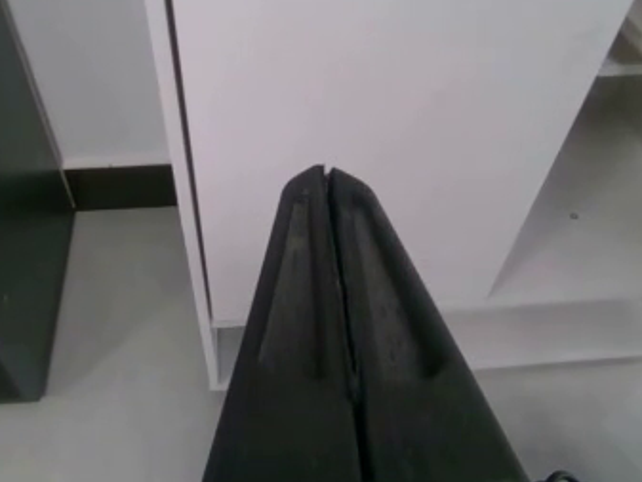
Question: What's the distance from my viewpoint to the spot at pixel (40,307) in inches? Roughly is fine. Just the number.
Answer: 24

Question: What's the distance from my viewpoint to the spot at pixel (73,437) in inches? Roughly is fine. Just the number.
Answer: 23

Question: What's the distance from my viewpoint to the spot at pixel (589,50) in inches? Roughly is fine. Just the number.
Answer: 14

